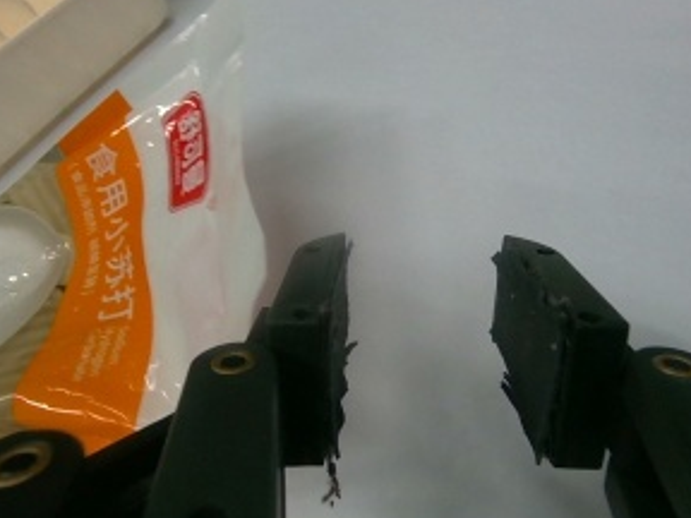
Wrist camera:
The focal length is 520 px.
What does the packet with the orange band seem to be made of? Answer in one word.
Plastic
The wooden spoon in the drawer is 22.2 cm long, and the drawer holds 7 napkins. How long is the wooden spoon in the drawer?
The wooden spoon in the drawer is 22.2 cm long.
Estimate the camera's range to the spot at pixel (452, 514). (in mm) Return JSON.
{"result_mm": 126}
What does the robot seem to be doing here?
Possibly reaching to pick something up
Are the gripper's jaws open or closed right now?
Open
Checking: how far is the pouch seen at (106, 284) from my camera right now (mm)? Return JSON.
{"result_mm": 187}
